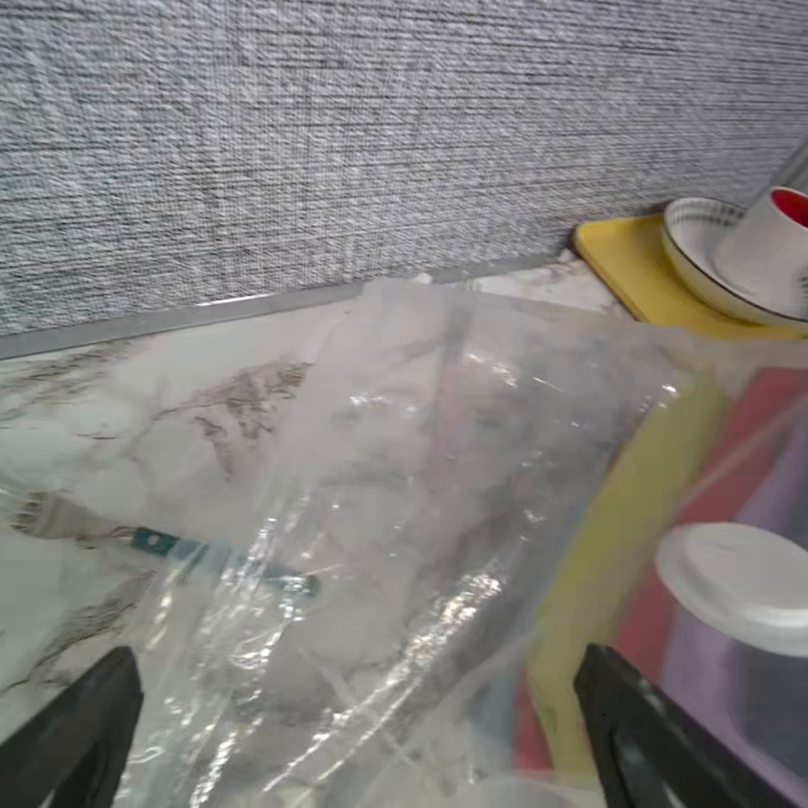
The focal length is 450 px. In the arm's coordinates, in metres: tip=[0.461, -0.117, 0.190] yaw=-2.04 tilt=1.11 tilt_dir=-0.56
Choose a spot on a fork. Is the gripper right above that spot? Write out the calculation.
Fork: pixel (44, 514)
Going straight down, the gripper lands at: (293, 724)
Gap right in the picture ≈ -0.154 m
Gap up in the picture ≈ 0.097 m
Picture right, in the arm's axes = (cos(yaw), sin(yaw)) = (cos(-2.04), sin(-2.04)) = (-0.452, -0.892)
Picture up, in the arm's axes = (-sin(yaw), cos(yaw)) = (0.892, -0.452)
Move = gap right · picture right + gap up · picture up = -0.154 · (-0.452, -0.892) + 0.097 · (0.892, -0.452) = (0.156, 0.094) m
New position = tip + move = (0.461, -0.117) + (0.156, 0.094) = (0.617, -0.023) m
Length of the move = √(0.156² + 0.094²) = 0.182 m
Lined up (within 0.02 m)? 0.182 ≥ 0.02, so no
